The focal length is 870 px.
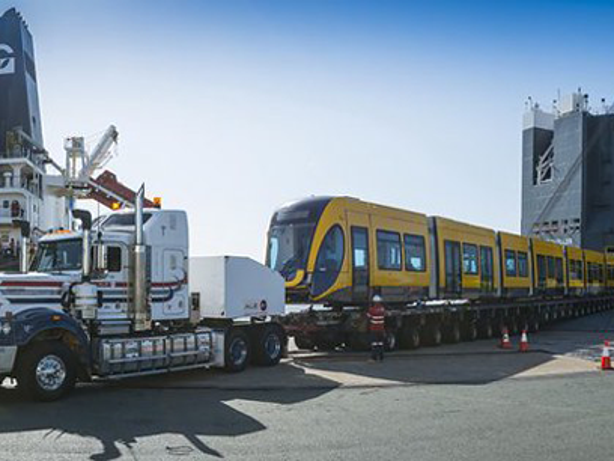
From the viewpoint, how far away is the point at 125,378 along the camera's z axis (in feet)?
48.9

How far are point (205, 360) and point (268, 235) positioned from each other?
525 centimetres

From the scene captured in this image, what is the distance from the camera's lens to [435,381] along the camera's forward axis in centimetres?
1390

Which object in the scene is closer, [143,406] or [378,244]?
[143,406]

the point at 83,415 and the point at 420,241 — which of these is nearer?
the point at 83,415

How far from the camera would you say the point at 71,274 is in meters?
13.6

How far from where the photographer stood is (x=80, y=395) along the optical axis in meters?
12.7

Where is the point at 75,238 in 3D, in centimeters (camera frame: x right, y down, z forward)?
(-350, 13, 1385)

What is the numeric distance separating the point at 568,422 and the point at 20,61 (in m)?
43.7

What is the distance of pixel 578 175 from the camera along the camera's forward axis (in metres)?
48.4

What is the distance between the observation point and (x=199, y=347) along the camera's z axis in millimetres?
14744

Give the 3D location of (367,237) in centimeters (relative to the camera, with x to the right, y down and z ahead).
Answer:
(141, 16, 1992)

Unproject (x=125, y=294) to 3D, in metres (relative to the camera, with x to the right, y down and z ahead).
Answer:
(-2.79, 1.00, 13.98)

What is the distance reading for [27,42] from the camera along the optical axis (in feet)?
162

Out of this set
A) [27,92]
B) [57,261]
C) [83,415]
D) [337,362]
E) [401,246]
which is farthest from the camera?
[27,92]

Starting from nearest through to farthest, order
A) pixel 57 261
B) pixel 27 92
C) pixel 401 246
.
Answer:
pixel 57 261
pixel 401 246
pixel 27 92

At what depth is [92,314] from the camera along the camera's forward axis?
13.5 meters

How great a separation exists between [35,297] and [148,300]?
1822 mm

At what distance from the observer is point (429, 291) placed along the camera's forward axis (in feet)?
73.5

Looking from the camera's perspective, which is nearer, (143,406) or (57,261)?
(143,406)

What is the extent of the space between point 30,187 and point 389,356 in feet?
104

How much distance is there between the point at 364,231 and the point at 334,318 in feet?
7.20

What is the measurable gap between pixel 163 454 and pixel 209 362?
6838 mm
